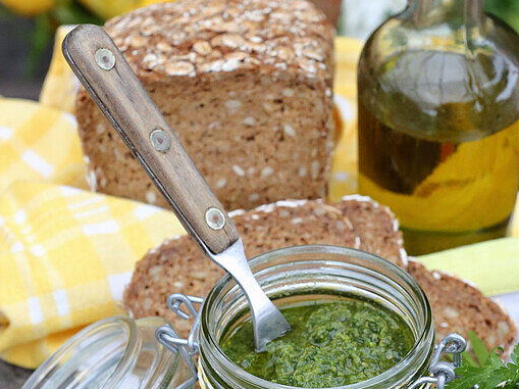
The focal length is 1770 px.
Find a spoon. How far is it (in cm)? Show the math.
Pixel: (167, 164)
Opposite edges: (75, 28), (279, 335)
Span in pixels = sqrt((279 - 75)^2 + (335 - 28)^2) = 369 px
Actual span: about 15.6 cm
Depth = focal length * actual span / span in pixels = 1770 * 15.6 / 369 = 74.8 cm
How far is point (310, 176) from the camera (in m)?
0.958
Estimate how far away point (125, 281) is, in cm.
90.2
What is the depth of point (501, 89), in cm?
88.8
